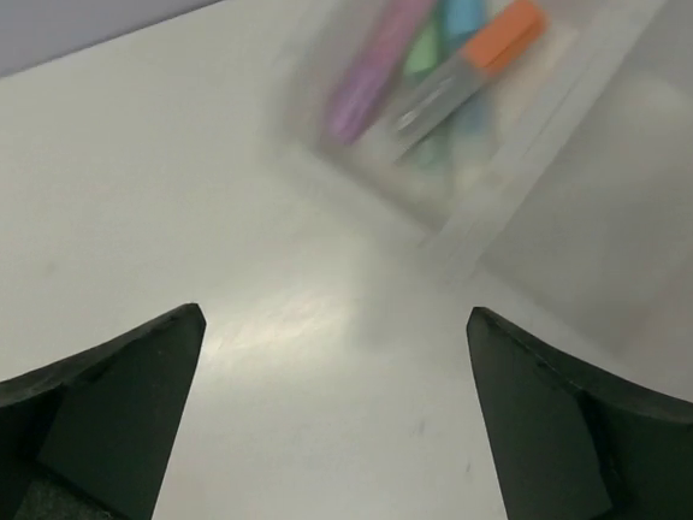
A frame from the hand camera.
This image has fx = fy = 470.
Question: what depth is the orange cap near (485, 49) at
Answer in a sentence.
Answer: The orange cap near (485, 49) appears at a camera distance of 25.0 centimetres.

Question: what depth is the white tray near (629, 188) at
Answer in a sentence.
Answer: The white tray near (629, 188) appears at a camera distance of 26.3 centimetres.

Question: what depth is the point at (95, 433) at
Answer in a sentence.
Answer: The point at (95, 433) appears at a camera distance of 8.9 centimetres.

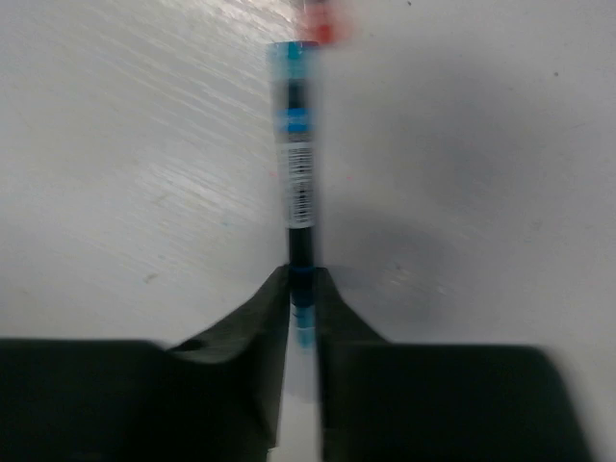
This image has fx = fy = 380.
Question: what depth is the point at (543, 268) at
Answer in a sentence.
Answer: The point at (543, 268) appears at a camera distance of 14.1 centimetres.

Question: what depth is the blue pen near (300, 164) at
Answer in a sentence.
Answer: The blue pen near (300, 164) appears at a camera distance of 13.1 centimetres.

Question: what depth is the red pen near (320, 24) at
Answer in a sentence.
Answer: The red pen near (320, 24) appears at a camera distance of 11.4 centimetres.

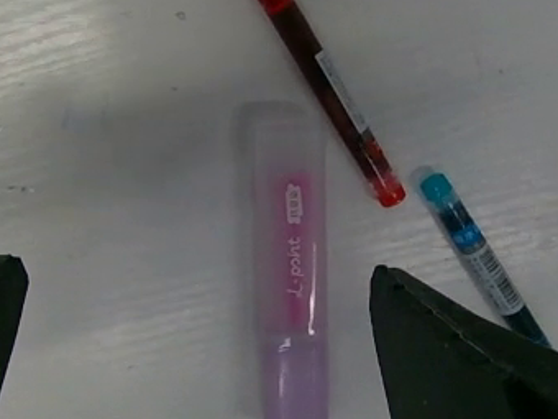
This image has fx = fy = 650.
Question: what depth is the red pen near (284, 27) at
Answer in a sentence.
Answer: The red pen near (284, 27) appears at a camera distance of 20.3 centimetres.

Question: what depth is the purple highlighter near (292, 298) at
Answer in a sentence.
Answer: The purple highlighter near (292, 298) appears at a camera distance of 22.7 centimetres.

Question: what depth is the blue pen near (476, 260) at
Answer in a sentence.
Answer: The blue pen near (476, 260) appears at a camera distance of 23.7 centimetres.

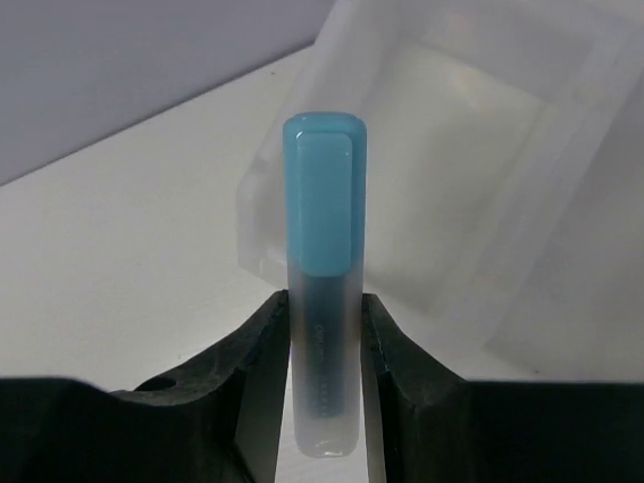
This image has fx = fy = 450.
Question: what depth is the light blue highlighter near (326, 272) at
Answer in a sentence.
Answer: The light blue highlighter near (326, 272) appears at a camera distance of 12.6 centimetres.

Question: what depth is the white tray near (470, 147) at
Answer in a sentence.
Answer: The white tray near (470, 147) appears at a camera distance of 25.8 centimetres.

Question: what depth is the point at (232, 442) at
Answer in a sentence.
Answer: The point at (232, 442) appears at a camera distance of 6.9 centimetres.

